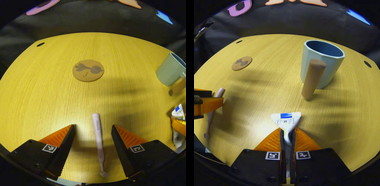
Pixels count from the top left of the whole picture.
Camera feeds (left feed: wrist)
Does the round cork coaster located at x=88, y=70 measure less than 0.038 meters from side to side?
no
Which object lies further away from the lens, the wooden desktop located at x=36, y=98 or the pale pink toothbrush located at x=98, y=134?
the wooden desktop
